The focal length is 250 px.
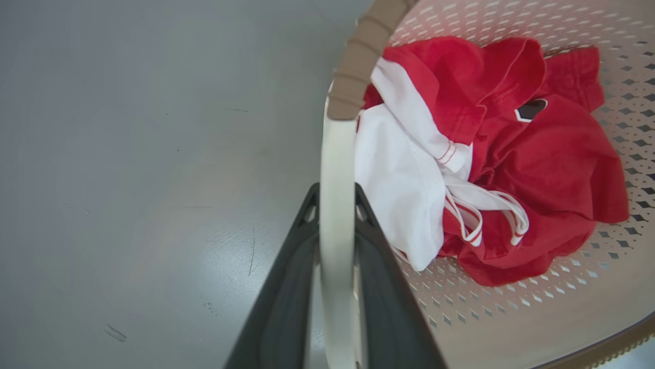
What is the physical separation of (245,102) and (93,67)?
12.1 centimetres

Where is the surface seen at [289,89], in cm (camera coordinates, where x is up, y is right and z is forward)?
(7.6, -3.2, 22.0)

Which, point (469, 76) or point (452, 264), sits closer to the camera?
point (469, 76)

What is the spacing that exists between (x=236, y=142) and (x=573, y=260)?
0.311 metres

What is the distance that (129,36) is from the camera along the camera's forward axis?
0.629 feet

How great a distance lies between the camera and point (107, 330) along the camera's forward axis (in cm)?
24.2

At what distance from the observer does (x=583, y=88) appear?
18.6 centimetres

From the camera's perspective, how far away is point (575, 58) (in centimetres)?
18.1

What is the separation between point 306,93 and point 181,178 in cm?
13.4

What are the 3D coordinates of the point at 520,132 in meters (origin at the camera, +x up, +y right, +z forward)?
(0.033, 0.147, 0.186)

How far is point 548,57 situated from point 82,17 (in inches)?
14.49

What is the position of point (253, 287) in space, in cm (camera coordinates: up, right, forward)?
(-11.4, -7.4, 25.3)

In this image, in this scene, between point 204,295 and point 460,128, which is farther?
point 204,295

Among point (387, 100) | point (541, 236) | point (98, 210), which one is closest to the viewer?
point (387, 100)

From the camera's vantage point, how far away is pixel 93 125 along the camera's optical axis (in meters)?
0.200

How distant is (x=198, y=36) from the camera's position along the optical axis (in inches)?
7.88

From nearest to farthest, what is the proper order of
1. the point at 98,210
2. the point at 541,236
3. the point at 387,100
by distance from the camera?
the point at 387,100, the point at 541,236, the point at 98,210

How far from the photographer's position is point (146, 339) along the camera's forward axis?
0.822ft

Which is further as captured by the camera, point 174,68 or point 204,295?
point 204,295

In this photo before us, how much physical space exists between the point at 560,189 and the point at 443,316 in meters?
0.133

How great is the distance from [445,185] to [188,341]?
0.296 m

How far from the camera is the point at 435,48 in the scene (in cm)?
15.5

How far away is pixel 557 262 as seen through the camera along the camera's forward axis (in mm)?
208
